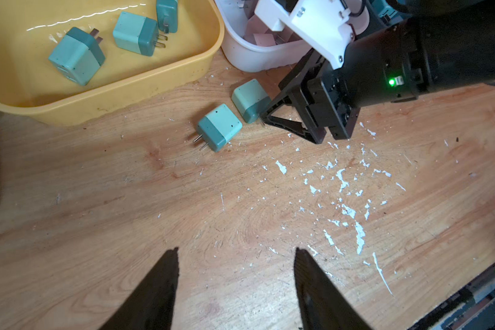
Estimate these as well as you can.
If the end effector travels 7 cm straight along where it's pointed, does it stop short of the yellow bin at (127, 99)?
Yes
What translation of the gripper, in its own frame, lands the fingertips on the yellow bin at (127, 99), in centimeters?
left: 12.1, then up: 2.4, then forward: 16.7
